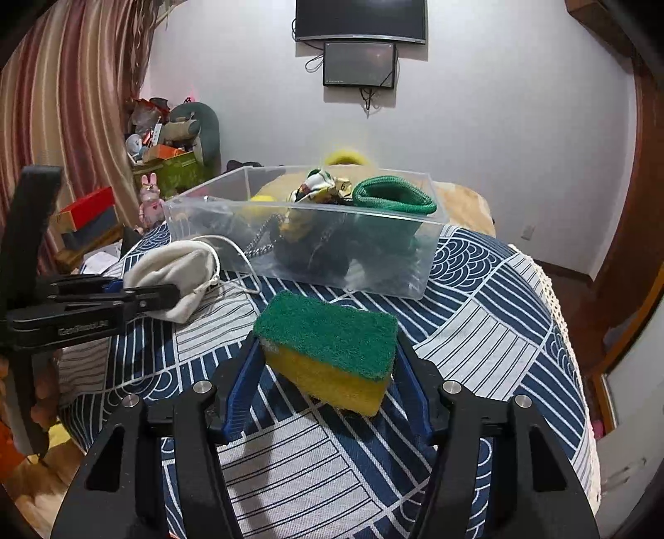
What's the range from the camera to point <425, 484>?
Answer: About 3.5in.
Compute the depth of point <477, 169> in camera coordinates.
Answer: That's 48.2in.
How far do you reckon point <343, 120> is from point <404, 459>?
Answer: About 60.9in.
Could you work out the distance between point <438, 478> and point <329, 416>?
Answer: That's roughly 3.6in.
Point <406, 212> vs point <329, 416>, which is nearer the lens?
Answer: Point <329, 416> is closer.
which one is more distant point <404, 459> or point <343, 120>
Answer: The farther one is point <343, 120>.
